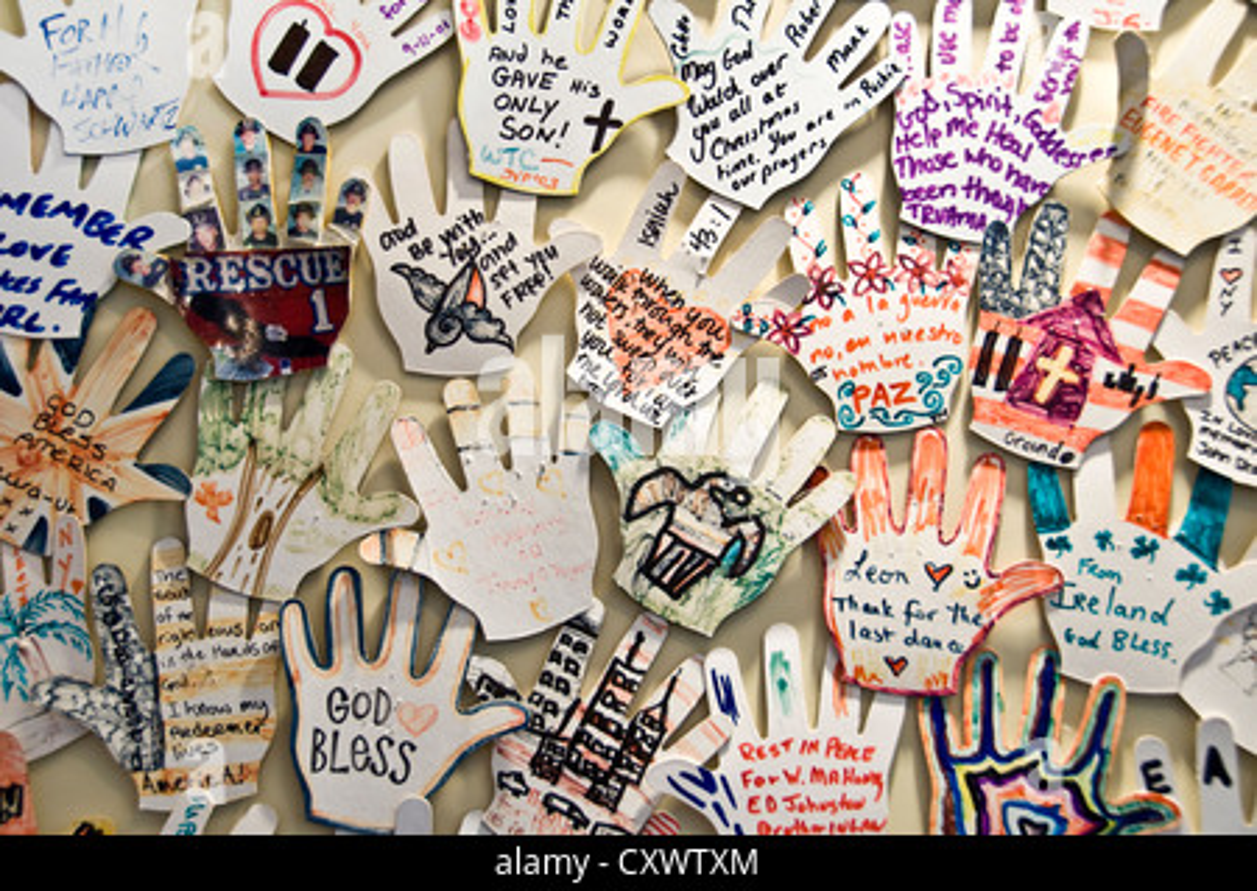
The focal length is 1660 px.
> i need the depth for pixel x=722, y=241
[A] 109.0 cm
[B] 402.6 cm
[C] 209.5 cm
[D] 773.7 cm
A
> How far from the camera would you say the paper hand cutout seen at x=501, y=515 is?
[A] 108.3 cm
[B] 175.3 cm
A
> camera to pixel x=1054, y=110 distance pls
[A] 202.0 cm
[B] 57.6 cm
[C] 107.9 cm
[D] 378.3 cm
C
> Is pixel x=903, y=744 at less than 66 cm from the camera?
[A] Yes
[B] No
B
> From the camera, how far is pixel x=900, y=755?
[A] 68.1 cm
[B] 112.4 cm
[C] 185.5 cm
B
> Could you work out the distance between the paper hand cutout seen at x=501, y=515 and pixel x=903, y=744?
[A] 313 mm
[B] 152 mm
A
